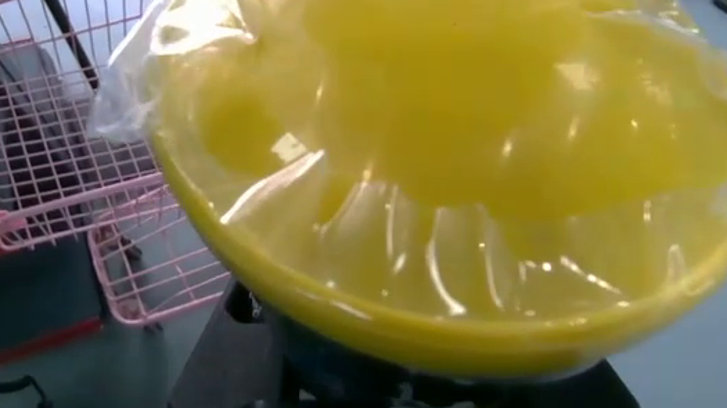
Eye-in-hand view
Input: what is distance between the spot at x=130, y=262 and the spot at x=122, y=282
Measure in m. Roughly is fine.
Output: 0.08 m
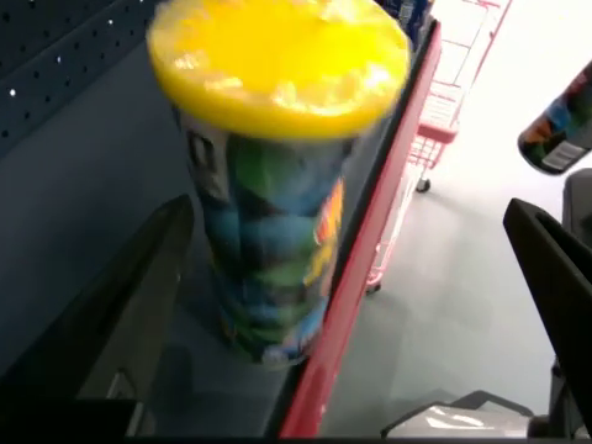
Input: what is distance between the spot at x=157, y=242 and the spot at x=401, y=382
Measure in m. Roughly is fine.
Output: 1.23 m
